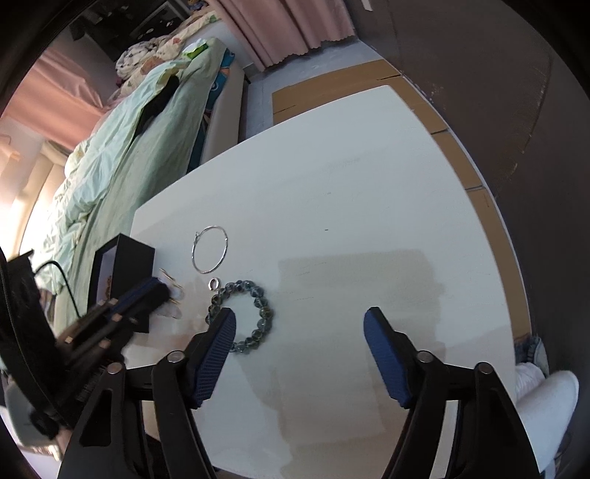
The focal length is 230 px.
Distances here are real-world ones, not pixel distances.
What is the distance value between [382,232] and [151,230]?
0.30 meters

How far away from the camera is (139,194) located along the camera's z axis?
363 millimetres

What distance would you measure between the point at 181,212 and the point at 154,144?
34.7cm

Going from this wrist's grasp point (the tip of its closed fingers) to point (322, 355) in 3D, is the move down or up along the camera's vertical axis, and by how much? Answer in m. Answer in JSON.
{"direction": "down", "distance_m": 0.033}

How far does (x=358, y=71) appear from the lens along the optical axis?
843 mm

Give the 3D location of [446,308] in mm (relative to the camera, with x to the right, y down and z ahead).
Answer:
(93, 34, 117)

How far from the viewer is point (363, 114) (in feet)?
0.62

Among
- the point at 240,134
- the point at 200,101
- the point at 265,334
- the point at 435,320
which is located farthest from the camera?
the point at 240,134

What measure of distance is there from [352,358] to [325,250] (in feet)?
0.26

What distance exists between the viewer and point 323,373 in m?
0.14

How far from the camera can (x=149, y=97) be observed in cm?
48.4

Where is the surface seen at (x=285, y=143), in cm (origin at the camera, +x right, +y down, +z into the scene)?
(-1.3, -11.6, 21.8)

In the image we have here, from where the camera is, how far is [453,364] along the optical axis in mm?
104

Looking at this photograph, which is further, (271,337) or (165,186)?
(165,186)

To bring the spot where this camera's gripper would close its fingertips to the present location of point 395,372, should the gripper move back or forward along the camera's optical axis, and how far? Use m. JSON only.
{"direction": "back", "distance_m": 0.058}

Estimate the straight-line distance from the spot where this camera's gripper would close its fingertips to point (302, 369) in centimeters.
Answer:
4.8

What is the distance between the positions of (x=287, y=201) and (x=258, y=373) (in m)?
0.14

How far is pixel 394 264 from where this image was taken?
5.54 inches

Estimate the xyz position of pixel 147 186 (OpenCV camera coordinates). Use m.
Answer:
(-0.307, -0.136, 0.376)

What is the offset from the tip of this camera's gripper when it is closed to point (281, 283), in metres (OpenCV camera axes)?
(-0.013, -0.014, 0.043)

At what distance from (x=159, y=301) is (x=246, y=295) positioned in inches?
2.81

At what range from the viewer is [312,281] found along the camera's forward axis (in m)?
0.16

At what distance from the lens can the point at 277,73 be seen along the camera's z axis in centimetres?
111.8

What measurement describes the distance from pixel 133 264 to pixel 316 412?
250 millimetres

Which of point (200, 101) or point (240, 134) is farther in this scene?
point (240, 134)

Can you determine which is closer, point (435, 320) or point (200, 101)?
point (435, 320)

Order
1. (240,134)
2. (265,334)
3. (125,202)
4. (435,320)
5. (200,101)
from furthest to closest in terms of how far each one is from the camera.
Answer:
(240,134)
(200,101)
(125,202)
(265,334)
(435,320)
